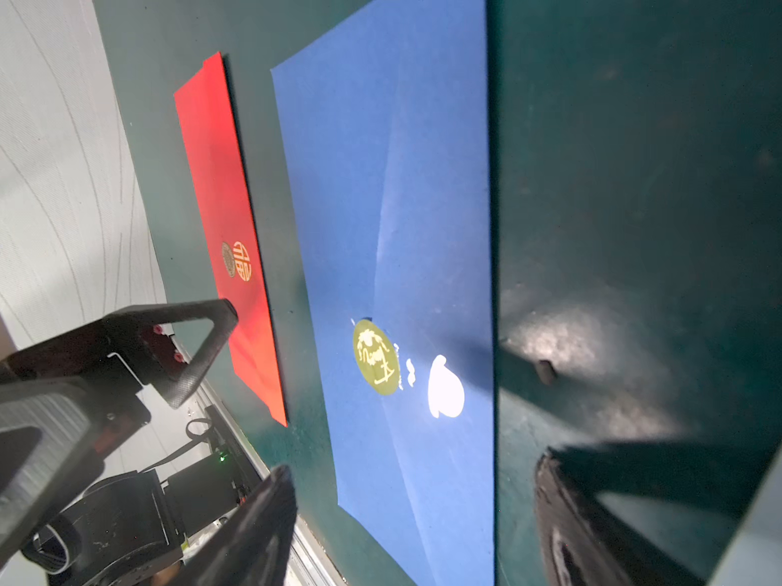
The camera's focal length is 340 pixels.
Input: How much farther forward along the gripper's axis is the round gold sticker at x=375, y=353 than the fingertips?
A. 5.3 cm B. 10.7 cm C. 21.3 cm
Output: A. 5.3 cm
Input: In the wrist camera image, what side-to-side and up-down translation aligns the tool tip with the red envelope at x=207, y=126?
A. 13.2 cm to the right, then 8.2 cm down B. 13.2 cm to the right, then 8.2 cm up C. 13.2 cm to the left, then 8.2 cm up D. 13.2 cm to the left, then 8.2 cm down
Output: C. 13.2 cm to the left, then 8.2 cm up
Input: How far is the red envelope from where the picture was taken?
A. 33.6 cm B. 21.9 cm C. 14.3 cm D. 51.7 cm
Output: B. 21.9 cm
Input: side-to-side offset of the round gold sticker at x=375, y=353 from fingertips
Output: 1.4 cm to the left.
Input: For the gripper to line up with the round gold sticker at x=375, y=353, what vertical move in the tool frame is needed?
Output: 0.4 cm up.
